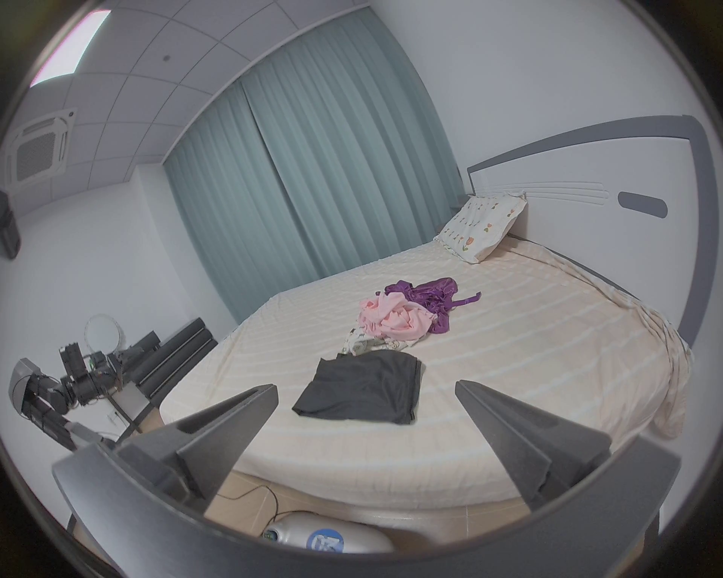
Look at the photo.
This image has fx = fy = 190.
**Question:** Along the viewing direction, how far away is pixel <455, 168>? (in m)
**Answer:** 1.43 metres

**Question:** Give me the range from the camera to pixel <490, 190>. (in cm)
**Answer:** 96 centimetres

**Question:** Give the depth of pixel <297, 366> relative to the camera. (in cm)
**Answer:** 68 centimetres

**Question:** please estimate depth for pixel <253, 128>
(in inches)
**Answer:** 59 inches

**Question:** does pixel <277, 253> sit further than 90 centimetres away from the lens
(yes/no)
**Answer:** yes

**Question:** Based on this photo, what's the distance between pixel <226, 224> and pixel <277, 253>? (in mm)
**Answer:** 795 millimetres

